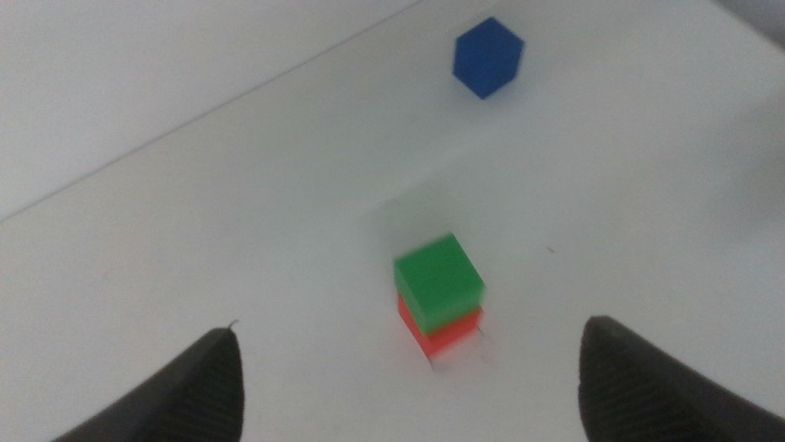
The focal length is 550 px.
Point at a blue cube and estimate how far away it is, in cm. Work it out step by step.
Position in the image: (488, 57)
Edge pixels: (464, 34), (511, 80)
Size in the image = √((511 - 464)² + (80 - 34)²) = 66 px
True size ≈ 7.2 cm
Depth = focal length × true size / size in the image = 550 × 7.2 / 66 = 60.0 cm
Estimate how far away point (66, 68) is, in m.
0.50
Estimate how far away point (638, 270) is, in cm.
50.8
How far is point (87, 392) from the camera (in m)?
0.47
